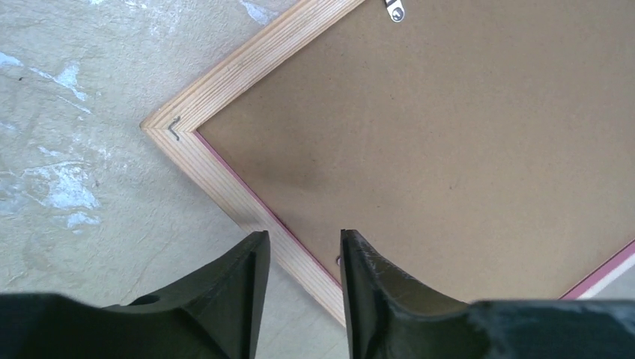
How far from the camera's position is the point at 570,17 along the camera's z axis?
0.194 metres

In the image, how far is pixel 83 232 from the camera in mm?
157

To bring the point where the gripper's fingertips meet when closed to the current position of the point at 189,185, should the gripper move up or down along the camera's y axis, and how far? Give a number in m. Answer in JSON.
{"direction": "up", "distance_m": 0.023}

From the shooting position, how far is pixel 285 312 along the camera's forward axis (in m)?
0.214

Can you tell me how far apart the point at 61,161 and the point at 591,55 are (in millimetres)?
310

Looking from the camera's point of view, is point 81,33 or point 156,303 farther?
point 81,33

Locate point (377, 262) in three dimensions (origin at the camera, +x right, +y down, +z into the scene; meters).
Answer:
(0.017, 0.025, 0.101)

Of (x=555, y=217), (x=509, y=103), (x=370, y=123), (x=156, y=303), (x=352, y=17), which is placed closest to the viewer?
(x=156, y=303)

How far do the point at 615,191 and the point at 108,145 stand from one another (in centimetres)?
37.0

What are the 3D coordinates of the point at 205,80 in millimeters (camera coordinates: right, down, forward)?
(-50, -44, 136)

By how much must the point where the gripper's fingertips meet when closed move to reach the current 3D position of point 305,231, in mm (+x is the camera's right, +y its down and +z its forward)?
(-2, 4, 40)

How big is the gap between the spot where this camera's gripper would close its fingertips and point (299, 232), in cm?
3.9

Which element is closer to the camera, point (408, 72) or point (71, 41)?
point (71, 41)

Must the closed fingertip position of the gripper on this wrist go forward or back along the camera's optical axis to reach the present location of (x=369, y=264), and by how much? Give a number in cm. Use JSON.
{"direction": "back", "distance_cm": 5.0}

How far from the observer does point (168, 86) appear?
14.4cm

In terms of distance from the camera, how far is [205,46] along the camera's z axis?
14.3 cm

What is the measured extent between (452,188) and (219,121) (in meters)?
0.154

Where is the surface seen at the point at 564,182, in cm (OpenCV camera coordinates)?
(18.9, 0.0, 24.8)

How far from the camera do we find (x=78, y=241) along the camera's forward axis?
158 millimetres

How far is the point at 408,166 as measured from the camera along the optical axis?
0.198 m

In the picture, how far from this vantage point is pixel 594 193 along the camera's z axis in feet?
0.865

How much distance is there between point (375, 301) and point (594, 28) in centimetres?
24.2

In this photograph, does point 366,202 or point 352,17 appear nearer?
point 352,17

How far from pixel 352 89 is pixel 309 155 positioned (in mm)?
42

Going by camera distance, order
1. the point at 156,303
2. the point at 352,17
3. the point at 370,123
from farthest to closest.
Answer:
1. the point at 370,123
2. the point at 352,17
3. the point at 156,303

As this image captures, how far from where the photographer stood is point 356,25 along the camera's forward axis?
0.157m

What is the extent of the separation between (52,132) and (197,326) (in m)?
0.131
